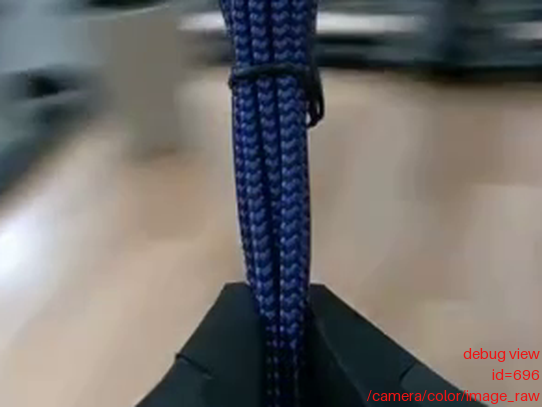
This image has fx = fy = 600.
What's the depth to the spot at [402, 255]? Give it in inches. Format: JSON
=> {"answer_in": 17.3}
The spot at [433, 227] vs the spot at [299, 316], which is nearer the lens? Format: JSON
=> {"answer": "spot at [299, 316]"}
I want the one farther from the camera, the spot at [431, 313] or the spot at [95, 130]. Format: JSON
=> {"answer": "spot at [95, 130]"}
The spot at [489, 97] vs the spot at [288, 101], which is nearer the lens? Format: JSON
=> {"answer": "spot at [288, 101]"}
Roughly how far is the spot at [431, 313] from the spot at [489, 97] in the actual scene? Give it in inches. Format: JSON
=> {"answer_in": 12.9}
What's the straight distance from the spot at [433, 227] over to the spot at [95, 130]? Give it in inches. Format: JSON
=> {"answer_in": 14.3}
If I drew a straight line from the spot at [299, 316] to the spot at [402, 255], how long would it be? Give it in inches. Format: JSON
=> {"answer_in": 14.1}
